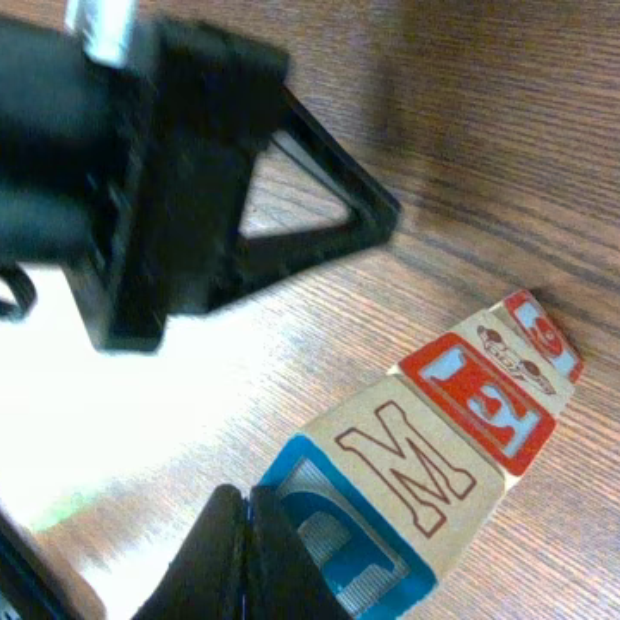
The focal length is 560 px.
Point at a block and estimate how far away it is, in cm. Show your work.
Location: (390, 488)
Opposite edges: (309, 425), (451, 567)
Size in the image = sqrt((451 - 309)**2 + (567 - 425)**2) = 201 px
Actual size ~ 3.3 cm
Depth = focal length * actual size / size in the image = 560 * 3.3 / 201 = 9.2 cm
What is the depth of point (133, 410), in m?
0.311
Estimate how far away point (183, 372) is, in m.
0.281
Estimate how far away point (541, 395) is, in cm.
14.4
